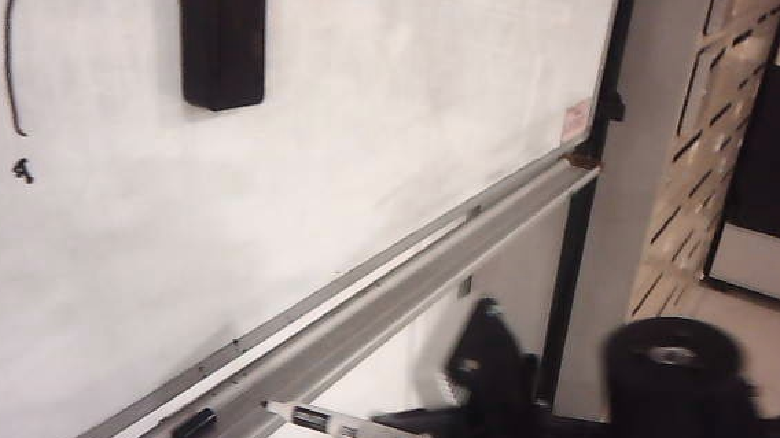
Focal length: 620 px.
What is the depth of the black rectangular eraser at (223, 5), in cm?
38.4
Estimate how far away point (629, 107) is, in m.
1.147
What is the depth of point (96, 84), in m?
0.363
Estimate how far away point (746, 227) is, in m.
2.341
